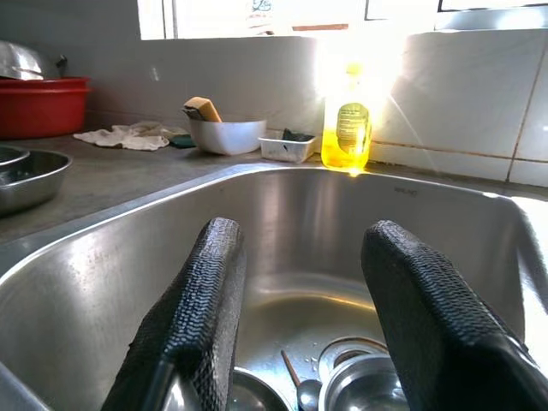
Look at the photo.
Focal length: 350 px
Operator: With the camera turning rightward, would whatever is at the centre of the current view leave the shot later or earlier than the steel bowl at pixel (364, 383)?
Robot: Earlier
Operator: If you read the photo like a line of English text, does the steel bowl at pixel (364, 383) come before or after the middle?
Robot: After
